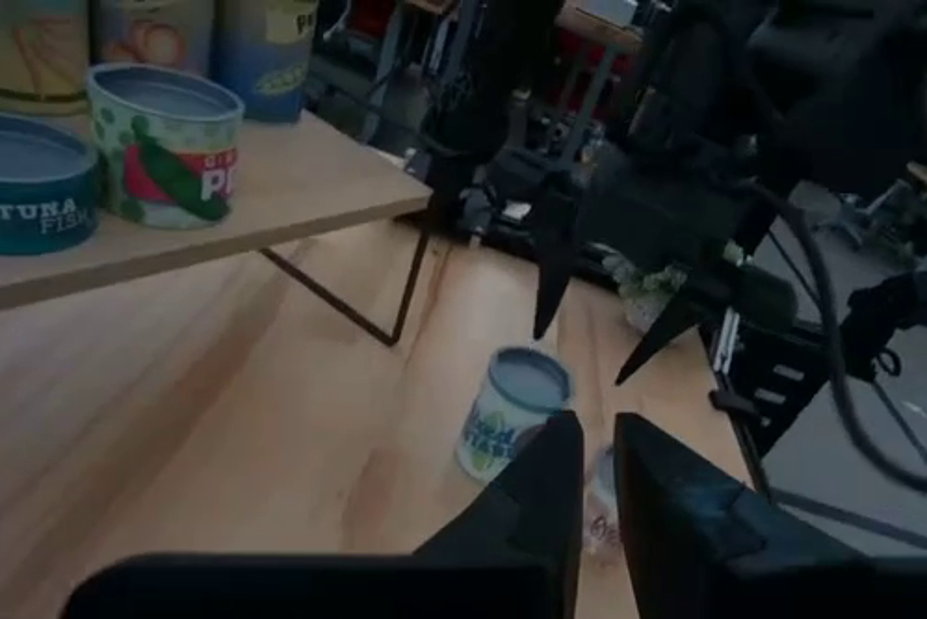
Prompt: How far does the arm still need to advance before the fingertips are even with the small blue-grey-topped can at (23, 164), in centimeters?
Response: The small blue-grey-topped can at (23, 164): 15.2 cm.

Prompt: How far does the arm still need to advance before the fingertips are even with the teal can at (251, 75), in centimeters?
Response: The teal can at (251, 75): 34.7 cm.

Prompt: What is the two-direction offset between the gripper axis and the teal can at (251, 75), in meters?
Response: To center the teal can at (251, 75) on the tool axis, the gripper moves 0.215 m to the left and 0.086 m up.

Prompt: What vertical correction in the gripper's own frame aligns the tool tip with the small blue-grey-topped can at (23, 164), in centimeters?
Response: The TCP, moving up or down in the gripper's frame to center on the small blue-grey-topped can at (23, 164), needs to go 4.0 cm up.

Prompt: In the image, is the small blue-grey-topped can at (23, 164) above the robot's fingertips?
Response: Yes.

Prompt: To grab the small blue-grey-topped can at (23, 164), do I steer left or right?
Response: Left.

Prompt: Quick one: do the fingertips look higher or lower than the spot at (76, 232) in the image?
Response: In the image, the fingertips appear lower than the spot at (76, 232).

